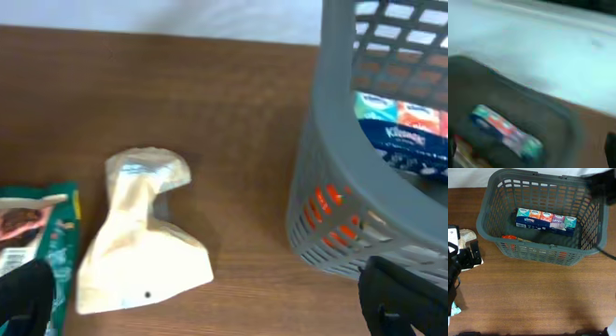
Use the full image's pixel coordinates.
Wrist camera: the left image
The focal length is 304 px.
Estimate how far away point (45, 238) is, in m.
0.320
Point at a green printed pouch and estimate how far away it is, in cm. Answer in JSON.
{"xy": [0, 232], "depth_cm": 31.6}
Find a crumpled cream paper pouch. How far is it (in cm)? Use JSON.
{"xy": [145, 248], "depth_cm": 32.9}
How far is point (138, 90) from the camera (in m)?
0.498
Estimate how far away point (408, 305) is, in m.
0.070
